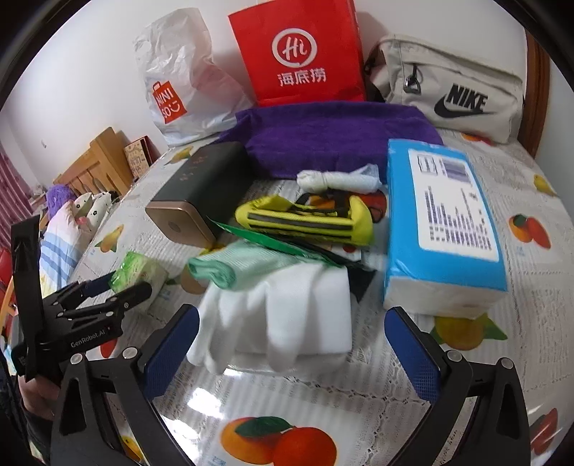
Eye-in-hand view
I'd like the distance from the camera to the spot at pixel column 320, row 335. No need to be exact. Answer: 5 inches
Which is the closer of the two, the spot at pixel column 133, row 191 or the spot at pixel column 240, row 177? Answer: The spot at pixel column 240, row 177
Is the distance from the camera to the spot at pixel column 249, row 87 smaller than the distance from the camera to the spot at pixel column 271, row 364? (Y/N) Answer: N
